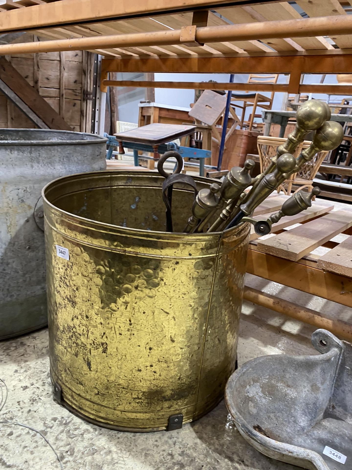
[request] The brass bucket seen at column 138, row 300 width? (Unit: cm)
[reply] Around 39.4cm
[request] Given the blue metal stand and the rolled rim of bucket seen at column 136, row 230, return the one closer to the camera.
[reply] The rolled rim of bucket
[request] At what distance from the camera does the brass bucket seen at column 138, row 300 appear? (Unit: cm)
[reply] Around 88.4cm
